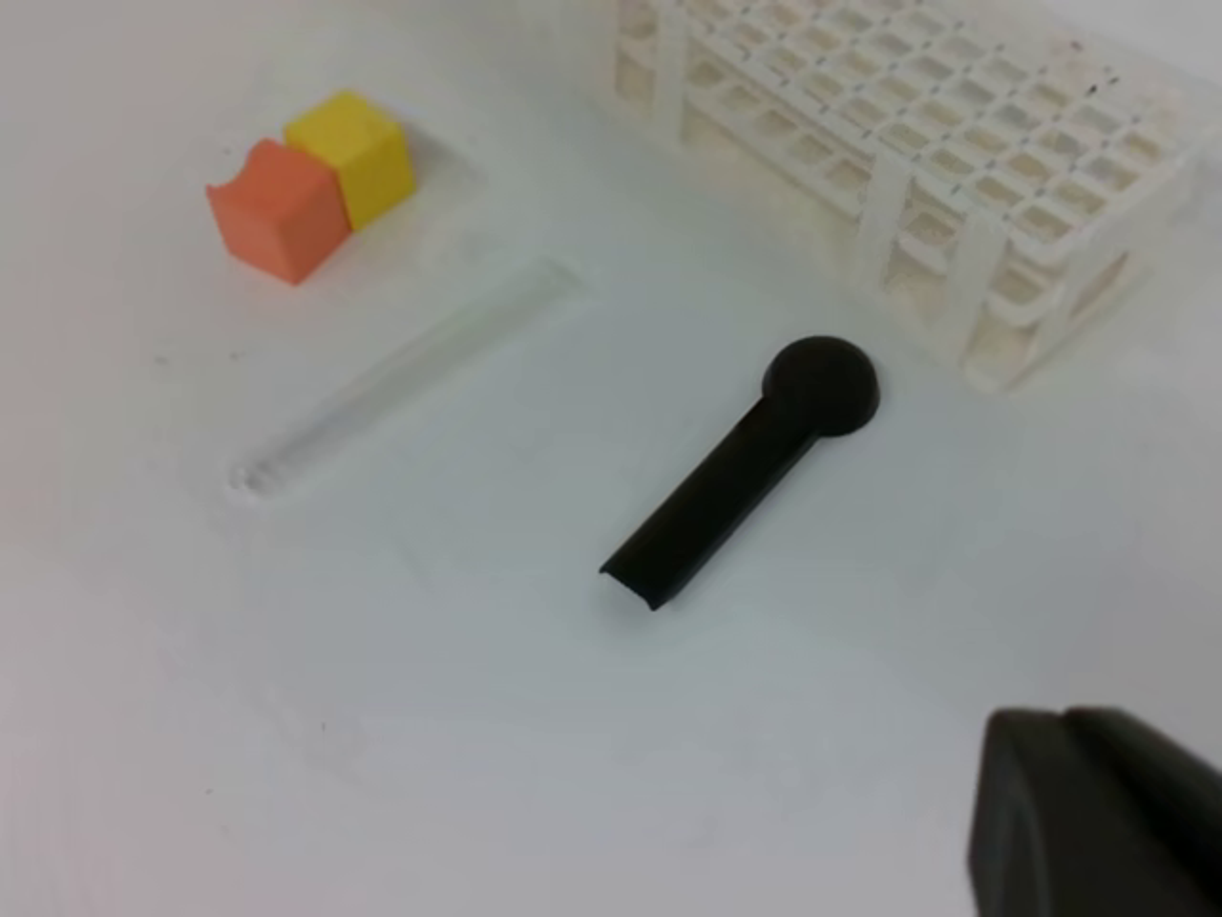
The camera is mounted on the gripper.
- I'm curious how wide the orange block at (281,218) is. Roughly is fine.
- 50 millimetres
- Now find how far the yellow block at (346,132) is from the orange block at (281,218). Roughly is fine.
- 52 millimetres
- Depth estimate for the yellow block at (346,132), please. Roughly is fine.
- 461 millimetres
